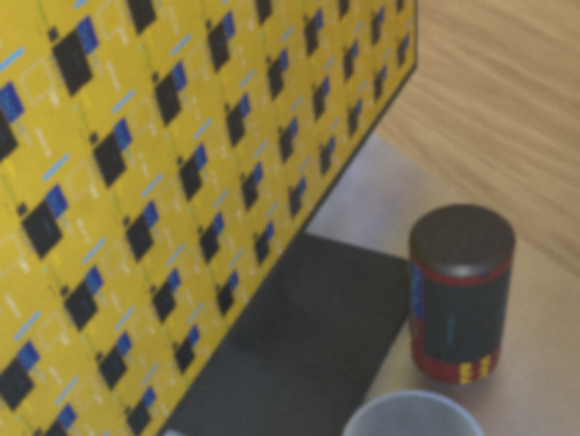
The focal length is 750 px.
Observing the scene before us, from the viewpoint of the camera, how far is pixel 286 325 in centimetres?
58.6

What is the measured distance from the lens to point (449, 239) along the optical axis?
18.76 inches

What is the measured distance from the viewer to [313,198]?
22.55 inches

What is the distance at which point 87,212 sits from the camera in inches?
13.56

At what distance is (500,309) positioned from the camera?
0.49m
